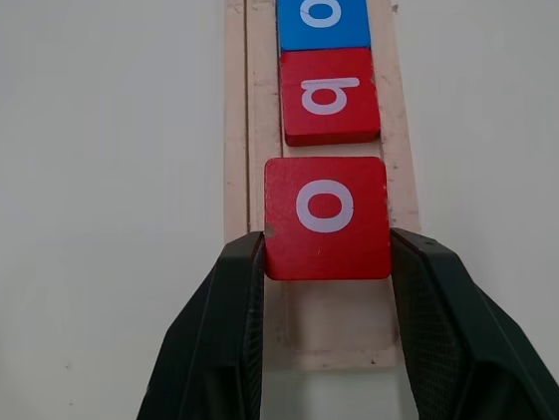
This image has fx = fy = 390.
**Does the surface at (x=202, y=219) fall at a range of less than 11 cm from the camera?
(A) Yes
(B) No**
B

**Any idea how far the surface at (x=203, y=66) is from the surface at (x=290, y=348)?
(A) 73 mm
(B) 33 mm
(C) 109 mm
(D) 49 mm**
C

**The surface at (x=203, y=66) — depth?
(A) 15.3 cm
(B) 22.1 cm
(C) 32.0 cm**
A

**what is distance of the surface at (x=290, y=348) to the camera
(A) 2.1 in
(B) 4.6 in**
B

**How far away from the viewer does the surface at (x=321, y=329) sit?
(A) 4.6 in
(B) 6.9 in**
A

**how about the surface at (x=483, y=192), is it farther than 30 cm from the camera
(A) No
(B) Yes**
A

